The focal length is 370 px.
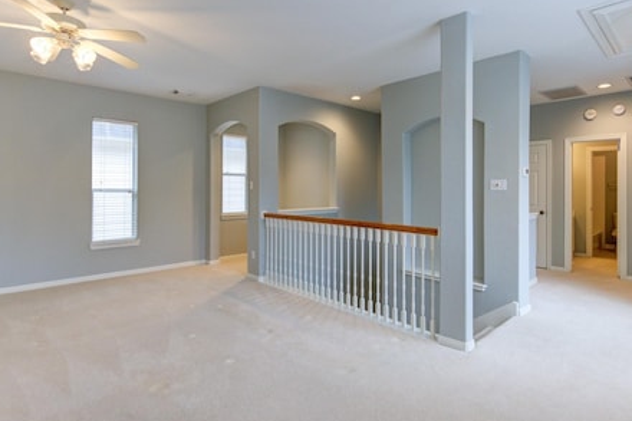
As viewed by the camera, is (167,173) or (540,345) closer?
(540,345)

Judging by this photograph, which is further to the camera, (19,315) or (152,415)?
(19,315)

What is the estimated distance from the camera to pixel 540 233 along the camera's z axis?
588cm

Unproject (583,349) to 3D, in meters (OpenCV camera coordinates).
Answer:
(2.09, 1.07, 2.95)

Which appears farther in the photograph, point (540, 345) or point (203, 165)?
point (203, 165)

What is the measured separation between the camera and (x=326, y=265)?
4.35 metres

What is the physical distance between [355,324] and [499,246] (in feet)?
5.77

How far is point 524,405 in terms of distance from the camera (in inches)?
87.8

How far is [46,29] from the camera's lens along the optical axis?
2672mm

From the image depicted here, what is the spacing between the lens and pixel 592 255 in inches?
273

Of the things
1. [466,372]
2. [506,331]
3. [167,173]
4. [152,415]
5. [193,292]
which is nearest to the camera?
[152,415]

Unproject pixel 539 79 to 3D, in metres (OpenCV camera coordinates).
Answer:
(2.80, -1.65, 4.51)

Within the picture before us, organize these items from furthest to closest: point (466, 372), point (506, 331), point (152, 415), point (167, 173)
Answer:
point (167, 173) → point (506, 331) → point (466, 372) → point (152, 415)

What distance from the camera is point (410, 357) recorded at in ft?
9.41

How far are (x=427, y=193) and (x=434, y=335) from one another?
7.31ft

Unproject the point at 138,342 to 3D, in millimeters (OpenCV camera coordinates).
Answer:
(-1452, 1068, 3159)

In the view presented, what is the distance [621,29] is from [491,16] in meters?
1.21

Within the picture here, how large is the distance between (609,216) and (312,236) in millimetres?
7185

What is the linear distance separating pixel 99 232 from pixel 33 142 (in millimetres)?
1401

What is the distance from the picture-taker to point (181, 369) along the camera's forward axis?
106 inches

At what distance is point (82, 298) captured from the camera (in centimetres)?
438

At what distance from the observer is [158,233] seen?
5805mm

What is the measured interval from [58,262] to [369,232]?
4.10m
